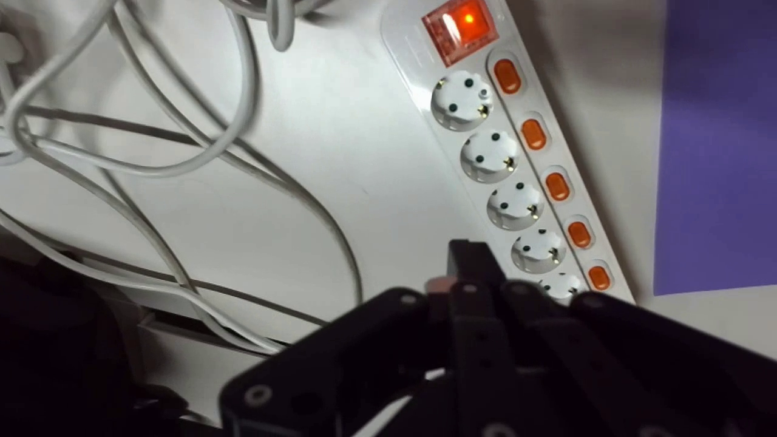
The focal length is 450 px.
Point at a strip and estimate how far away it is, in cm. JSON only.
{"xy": [408, 42], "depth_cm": 27.0}
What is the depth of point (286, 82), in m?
0.329
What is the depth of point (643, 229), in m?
0.351
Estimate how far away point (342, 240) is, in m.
0.385
